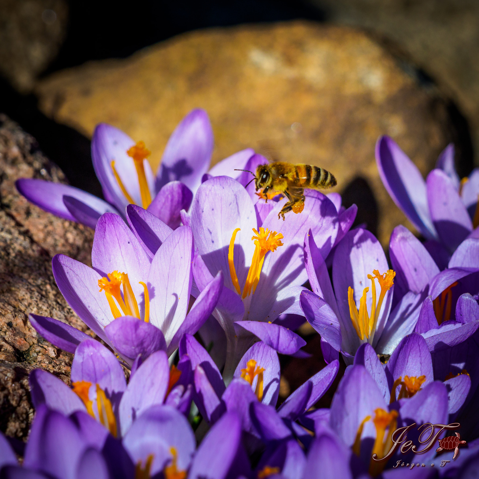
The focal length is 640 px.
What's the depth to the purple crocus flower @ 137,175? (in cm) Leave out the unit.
12.5

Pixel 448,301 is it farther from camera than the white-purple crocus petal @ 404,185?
No.

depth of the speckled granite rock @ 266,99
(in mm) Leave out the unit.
152

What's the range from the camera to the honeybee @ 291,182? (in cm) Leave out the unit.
10.3

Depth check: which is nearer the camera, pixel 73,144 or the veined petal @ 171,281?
veined petal @ 171,281

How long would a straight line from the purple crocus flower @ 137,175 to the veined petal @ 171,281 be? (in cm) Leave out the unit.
3.4

